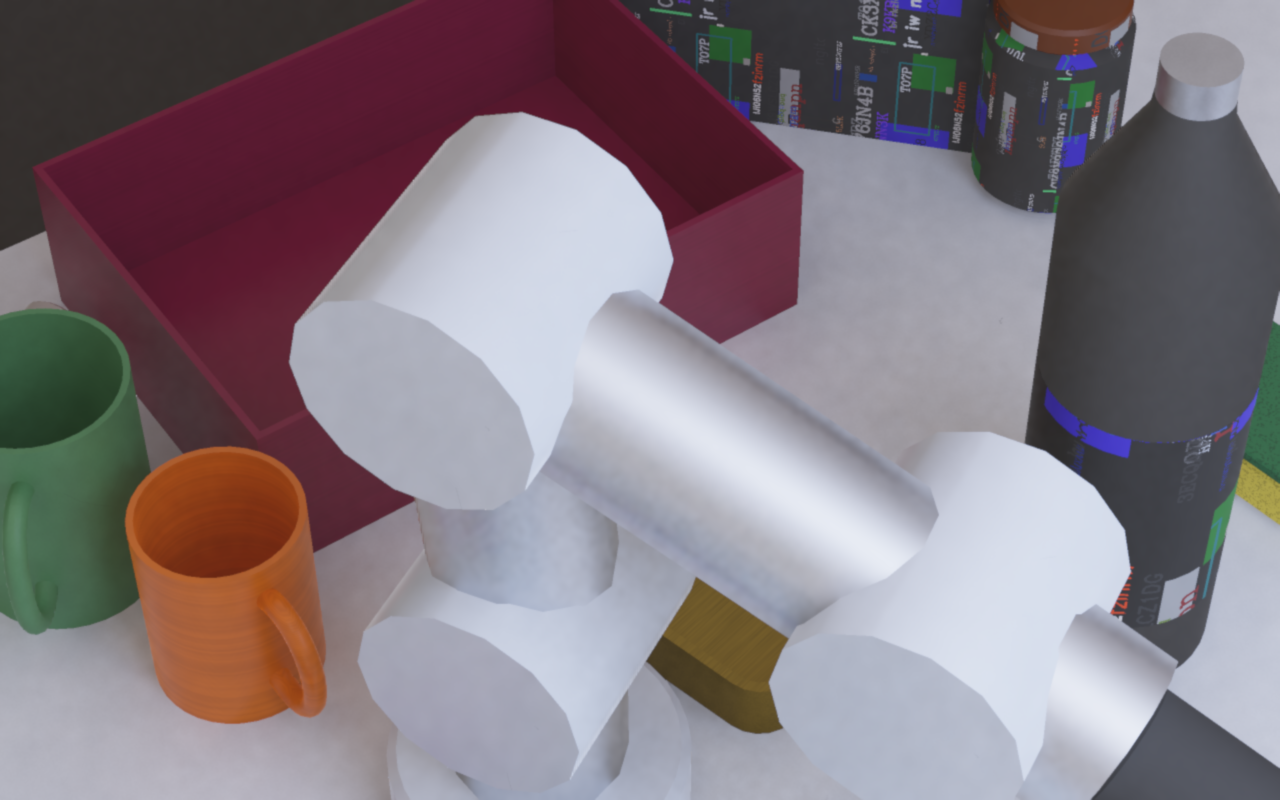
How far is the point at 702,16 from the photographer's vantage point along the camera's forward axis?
1437 millimetres

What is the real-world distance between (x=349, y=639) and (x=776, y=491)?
335 mm

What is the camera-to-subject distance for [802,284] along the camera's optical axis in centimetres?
140.1

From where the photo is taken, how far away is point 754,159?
1356 millimetres

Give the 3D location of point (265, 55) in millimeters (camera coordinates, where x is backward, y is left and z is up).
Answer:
(-1919, 248, 228)

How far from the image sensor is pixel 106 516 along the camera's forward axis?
122.2 centimetres

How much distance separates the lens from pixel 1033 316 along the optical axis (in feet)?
4.545

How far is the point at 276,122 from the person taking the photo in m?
1.403

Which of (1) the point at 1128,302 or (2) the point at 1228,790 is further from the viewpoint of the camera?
(1) the point at 1128,302

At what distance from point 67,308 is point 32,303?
0.116ft

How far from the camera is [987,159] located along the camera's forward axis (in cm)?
142.3

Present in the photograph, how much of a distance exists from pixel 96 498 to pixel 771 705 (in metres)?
0.294

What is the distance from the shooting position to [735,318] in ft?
4.490

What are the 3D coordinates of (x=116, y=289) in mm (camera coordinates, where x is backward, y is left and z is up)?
(-1301, 235, 50)

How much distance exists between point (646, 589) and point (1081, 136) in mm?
416

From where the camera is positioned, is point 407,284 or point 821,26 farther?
point 821,26

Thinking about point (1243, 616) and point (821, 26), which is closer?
point (1243, 616)
